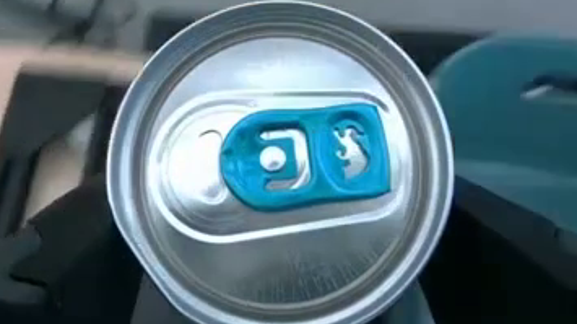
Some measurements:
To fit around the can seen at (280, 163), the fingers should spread 0.052 meters.
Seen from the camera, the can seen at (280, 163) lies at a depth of 0.081 meters.
